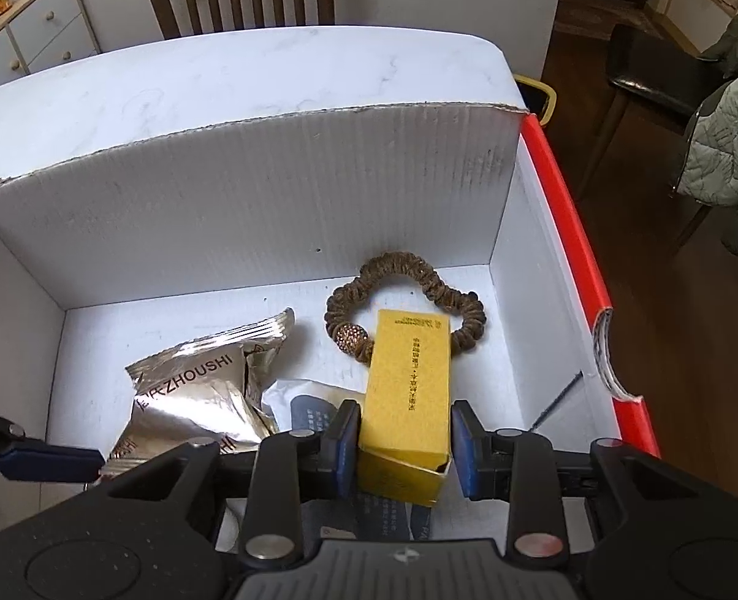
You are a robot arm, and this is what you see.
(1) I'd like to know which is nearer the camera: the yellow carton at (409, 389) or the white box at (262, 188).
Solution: the yellow carton
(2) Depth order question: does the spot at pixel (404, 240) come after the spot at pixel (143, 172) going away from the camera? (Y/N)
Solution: Y
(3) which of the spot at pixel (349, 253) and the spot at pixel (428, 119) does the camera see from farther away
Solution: the spot at pixel (349, 253)
